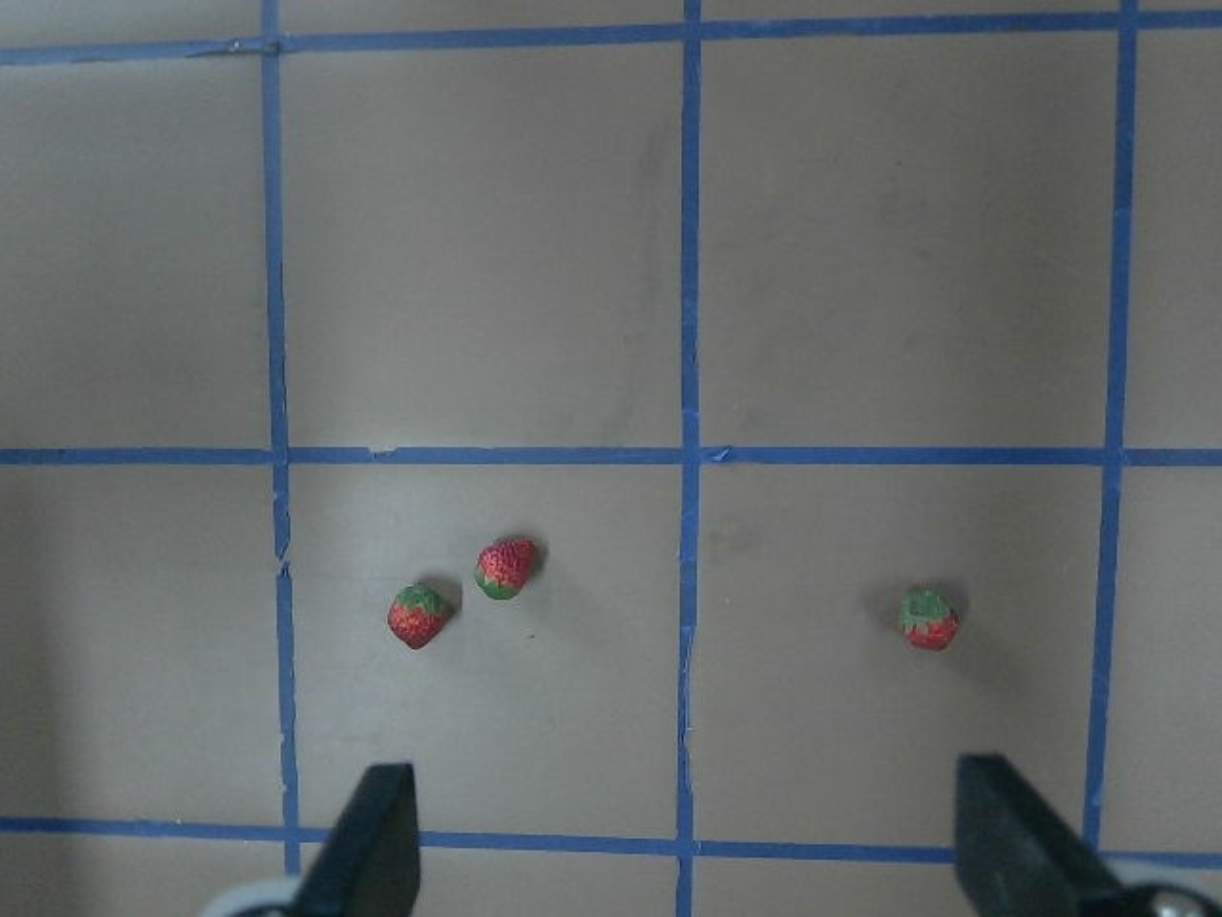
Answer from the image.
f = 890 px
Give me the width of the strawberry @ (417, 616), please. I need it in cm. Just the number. 3.2
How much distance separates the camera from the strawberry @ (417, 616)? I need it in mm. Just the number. 503
